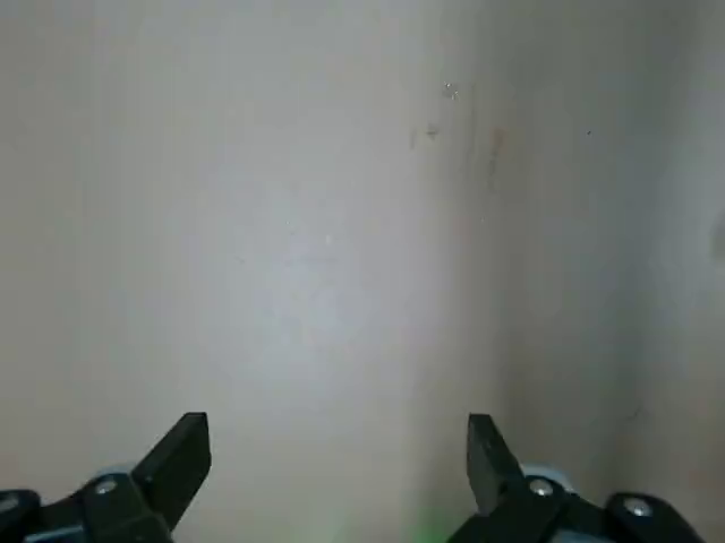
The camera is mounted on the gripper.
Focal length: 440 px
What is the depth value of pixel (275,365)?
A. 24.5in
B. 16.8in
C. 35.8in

A

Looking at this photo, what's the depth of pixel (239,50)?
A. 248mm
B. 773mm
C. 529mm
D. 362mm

C

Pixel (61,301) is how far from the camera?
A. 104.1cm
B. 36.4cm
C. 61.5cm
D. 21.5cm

C

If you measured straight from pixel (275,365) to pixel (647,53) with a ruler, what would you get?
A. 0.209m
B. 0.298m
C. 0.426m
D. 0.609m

D

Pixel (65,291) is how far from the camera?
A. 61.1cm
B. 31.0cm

A

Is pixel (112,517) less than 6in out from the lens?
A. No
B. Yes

B

